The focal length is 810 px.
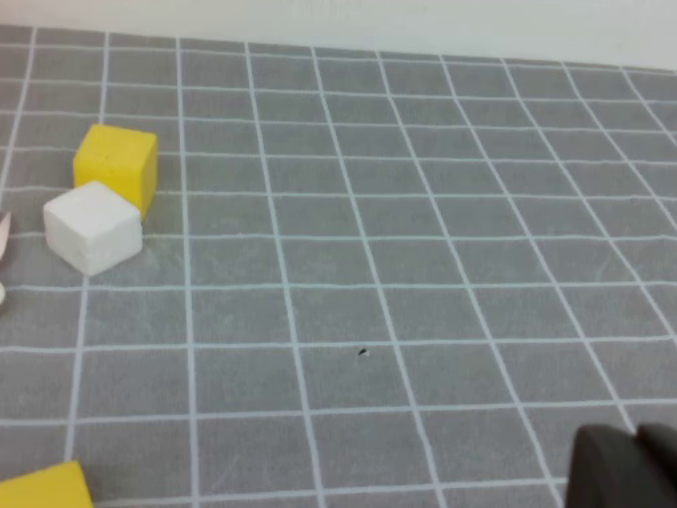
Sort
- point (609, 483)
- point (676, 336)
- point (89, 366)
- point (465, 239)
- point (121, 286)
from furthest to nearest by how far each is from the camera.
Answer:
point (465, 239) → point (676, 336) → point (121, 286) → point (89, 366) → point (609, 483)

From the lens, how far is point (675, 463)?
0.102 m

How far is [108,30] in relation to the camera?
56.6 centimetres

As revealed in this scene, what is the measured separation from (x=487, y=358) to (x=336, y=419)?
86mm

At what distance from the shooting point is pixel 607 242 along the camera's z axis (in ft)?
1.548

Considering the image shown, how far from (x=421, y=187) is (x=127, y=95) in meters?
0.195

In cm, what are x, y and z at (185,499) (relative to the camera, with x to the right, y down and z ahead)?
(-5.8, 9.3, 30.3)

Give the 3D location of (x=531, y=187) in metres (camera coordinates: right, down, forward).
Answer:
(0.118, -0.041, 0.502)

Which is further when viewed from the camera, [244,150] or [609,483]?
[244,150]

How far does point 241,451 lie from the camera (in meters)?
0.323

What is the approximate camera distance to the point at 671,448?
106 millimetres

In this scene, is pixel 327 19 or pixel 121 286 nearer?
pixel 121 286

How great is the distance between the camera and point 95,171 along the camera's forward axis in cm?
39.8

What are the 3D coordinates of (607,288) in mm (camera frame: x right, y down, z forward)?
(143, 19, 440)

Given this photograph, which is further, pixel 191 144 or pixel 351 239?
pixel 191 144

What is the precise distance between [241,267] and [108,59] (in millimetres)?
218

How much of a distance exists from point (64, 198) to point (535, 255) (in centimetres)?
25.0

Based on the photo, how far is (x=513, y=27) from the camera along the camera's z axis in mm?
611

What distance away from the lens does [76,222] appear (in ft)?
1.221

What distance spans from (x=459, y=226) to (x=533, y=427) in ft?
0.454

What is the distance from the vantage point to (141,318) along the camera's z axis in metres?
0.368

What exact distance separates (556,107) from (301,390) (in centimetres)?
33.2

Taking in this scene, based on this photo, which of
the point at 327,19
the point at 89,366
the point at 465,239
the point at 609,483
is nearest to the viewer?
the point at 609,483
